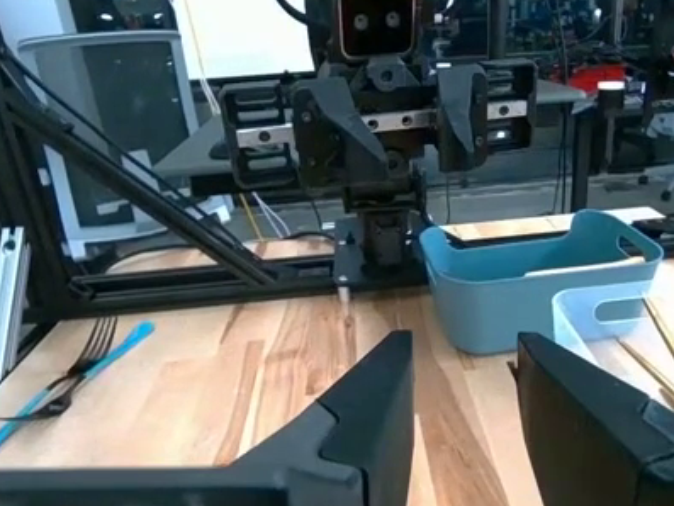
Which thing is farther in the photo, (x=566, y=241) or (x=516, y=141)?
(x=566, y=241)

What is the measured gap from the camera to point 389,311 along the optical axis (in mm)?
574

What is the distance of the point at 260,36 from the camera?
3.08 meters

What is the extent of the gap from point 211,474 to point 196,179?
1.01 metres

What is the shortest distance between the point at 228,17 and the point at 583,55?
1.85 metres

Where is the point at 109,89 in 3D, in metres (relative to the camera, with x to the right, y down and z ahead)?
(-0.702, -0.514, 1.843)

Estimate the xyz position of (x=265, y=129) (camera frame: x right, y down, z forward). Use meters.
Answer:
(-0.038, -0.069, 0.317)

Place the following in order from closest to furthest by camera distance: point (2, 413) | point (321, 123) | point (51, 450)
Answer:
point (321, 123) → point (51, 450) → point (2, 413)

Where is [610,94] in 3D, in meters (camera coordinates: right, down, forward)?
(1.095, -0.640, 2.069)

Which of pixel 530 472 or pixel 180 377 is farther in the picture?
pixel 180 377

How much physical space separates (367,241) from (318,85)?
0.34 m

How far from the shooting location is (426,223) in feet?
2.04

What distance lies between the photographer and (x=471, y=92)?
29.9 centimetres

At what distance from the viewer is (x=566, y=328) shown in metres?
0.37

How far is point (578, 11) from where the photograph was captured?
10.278 ft

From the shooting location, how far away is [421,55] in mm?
334

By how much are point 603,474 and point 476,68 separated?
0.907 feet

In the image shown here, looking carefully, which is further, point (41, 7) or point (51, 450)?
point (41, 7)

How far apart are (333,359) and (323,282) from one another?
5.33 inches

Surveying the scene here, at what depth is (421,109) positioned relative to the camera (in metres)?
0.33

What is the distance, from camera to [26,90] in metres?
0.56

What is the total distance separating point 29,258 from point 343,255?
0.32 m

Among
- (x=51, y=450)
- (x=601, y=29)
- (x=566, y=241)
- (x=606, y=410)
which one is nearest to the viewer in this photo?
(x=606, y=410)
